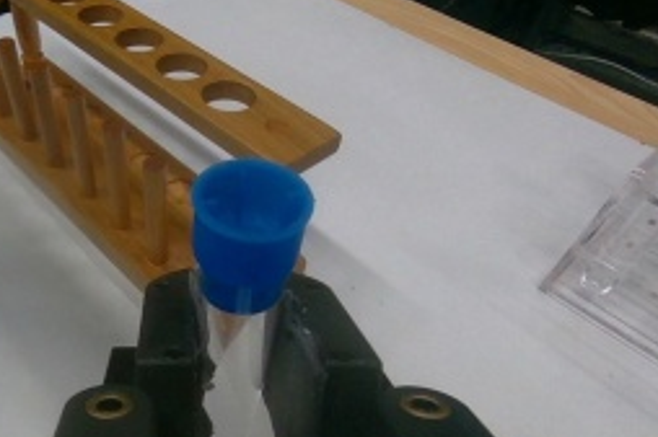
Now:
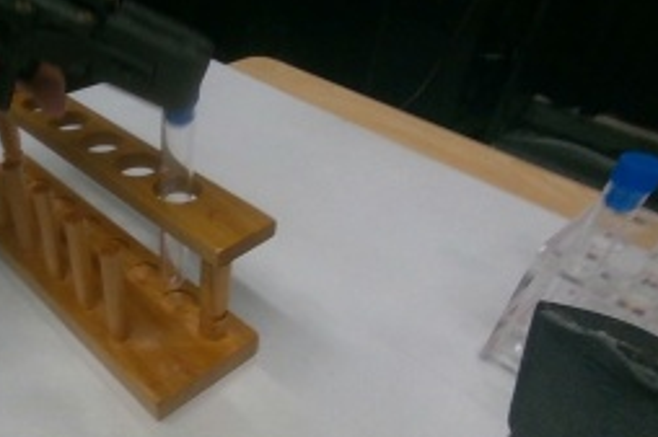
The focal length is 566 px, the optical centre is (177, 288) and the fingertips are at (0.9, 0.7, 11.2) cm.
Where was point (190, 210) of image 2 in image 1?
[245, 120]
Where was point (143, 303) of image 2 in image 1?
[181, 223]
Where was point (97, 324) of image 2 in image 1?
[132, 245]
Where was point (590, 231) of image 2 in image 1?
out of view
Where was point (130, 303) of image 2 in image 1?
[168, 224]
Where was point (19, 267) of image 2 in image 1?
[45, 183]
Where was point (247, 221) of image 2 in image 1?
[311, 133]
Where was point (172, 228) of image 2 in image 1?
[224, 140]
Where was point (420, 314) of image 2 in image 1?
[476, 240]
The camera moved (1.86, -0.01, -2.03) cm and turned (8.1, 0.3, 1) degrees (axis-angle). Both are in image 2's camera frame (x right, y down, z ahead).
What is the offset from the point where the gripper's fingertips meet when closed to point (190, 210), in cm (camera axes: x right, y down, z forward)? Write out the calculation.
Same point in image 1: (245, 120)
Lens distortion: small
With the camera's turn undone = (245, 120) rotated by (-8.1, -0.3, -1) degrees = (238, 203)
Parallax in x = 238 − 190 = 48 px
Pixels from centre = 238 − 177 = 61 px
Depth = (focal length × move right − pixels from centre × move ahead) ÷ parallax = (566 × 1.86 − 61 × (-2.03)) ÷ 48 = (1052.76 − (-123.83)) ÷ 48 = 1176.59 ÷ 48 = 24.5 cm
Right of the camera = (x − centre x) × depth ÷ focal length = (190 − 177) × 24.5 ÷ 566 = 0.6 cm
Down from the camera = (y − centre y) × depth ÷ focal length = (210 − 288) × 24.5 ÷ 566 = -3.4 cm
From the fingertips = (right, down, depth) − fingertips = (0.6, -3.4, 24.5) − (0.9, 0.7, 11.2) = (-0.3, -4.1, 13.3) cm
Would closing now pinch that exact spot? no
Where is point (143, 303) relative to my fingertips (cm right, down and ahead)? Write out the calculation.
Same point in image 1: (181, 223)
Lens distortion: small
With the camera's turn undone = (181, 223) rotated by (-8.1, -0.3, -1) degrees = (178, 303)
Parallax in x = 178 − 143 = 35 px
Pixels from centre = 178 − 177 = 1 px
Depth = (focal length × move right − pixels from centre × move ahead) ÷ parallax = (566 × 1.86 − 1 × (-2.03)) ÷ 35 = (1052.76 − (-2.03)) ÷ 35 = 1054.79 ÷ 35 = 30.1 cm
Right of the camera = (x − centre x) × depth ÷ focal length = (143 − 177) × 30.1 ÷ 566 = -1.8 cm
Down from the camera = (y − centre y) × depth ÷ focal length = (303 − 288) × 30.1 ÷ 566 = 0.8 cm
From the fingertips = (right, down, depth) − fingertips = (-1.8, 0.8, 30.1) − (0.9, 0.7, 11.2) = (-2.7, 0.1, 18.9) cm
Would closing now pinch that exact spot? no
